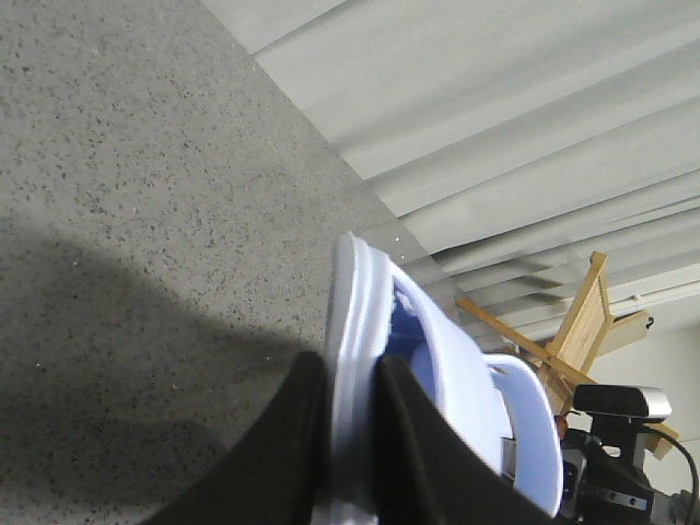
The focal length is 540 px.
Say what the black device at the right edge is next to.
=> a light wooden structure
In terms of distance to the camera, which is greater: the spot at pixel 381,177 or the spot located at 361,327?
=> spot at pixel 381,177
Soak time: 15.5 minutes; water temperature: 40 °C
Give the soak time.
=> 15.5 minutes
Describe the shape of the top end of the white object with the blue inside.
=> rounded and curved
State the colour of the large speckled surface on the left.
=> grey
